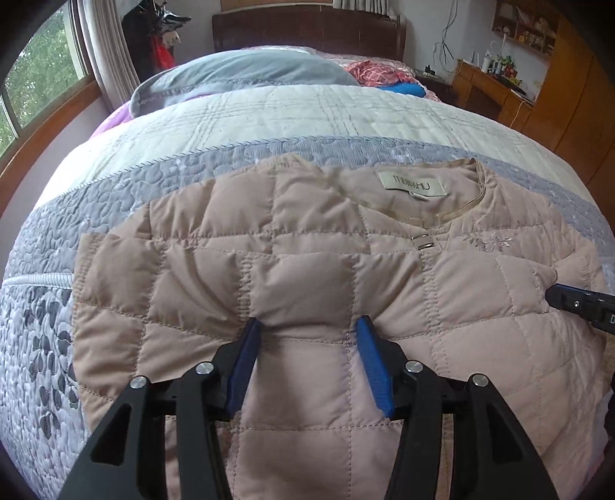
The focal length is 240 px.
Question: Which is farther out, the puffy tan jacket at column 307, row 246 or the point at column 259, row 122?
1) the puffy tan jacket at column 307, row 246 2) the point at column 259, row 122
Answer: 2

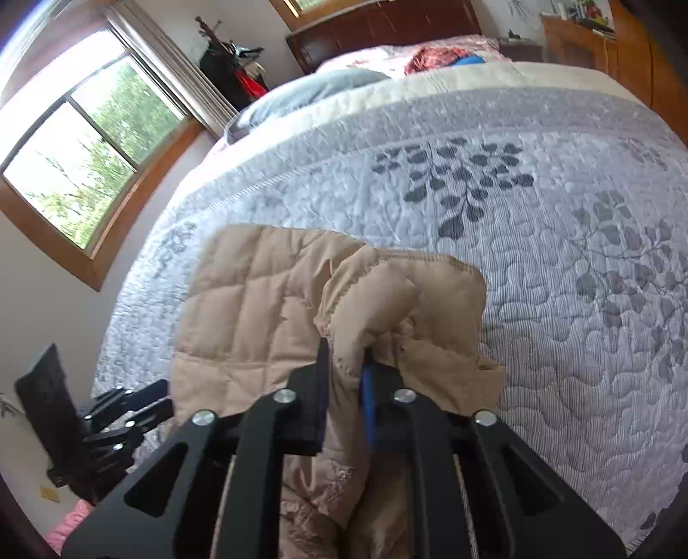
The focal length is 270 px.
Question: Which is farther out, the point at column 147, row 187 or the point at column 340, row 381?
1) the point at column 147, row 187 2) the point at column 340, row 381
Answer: 1

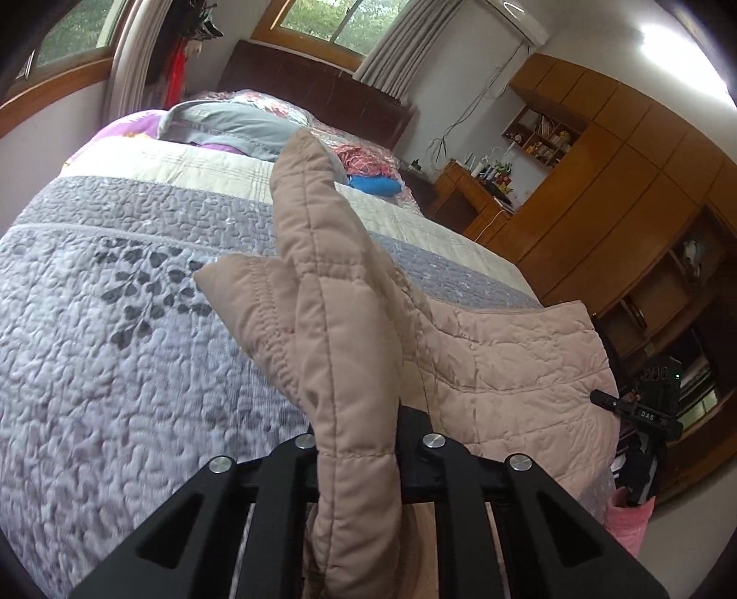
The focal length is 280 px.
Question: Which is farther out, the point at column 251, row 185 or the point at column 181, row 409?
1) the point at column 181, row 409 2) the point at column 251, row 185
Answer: 2

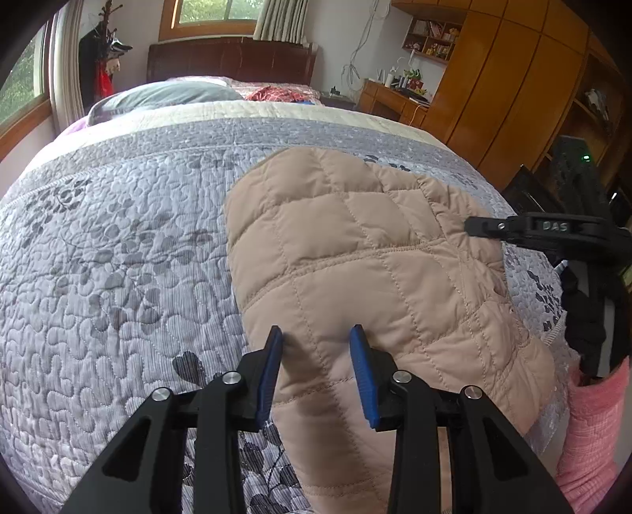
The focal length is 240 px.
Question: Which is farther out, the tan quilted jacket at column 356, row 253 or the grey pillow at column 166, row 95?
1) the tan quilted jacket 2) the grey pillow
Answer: 2

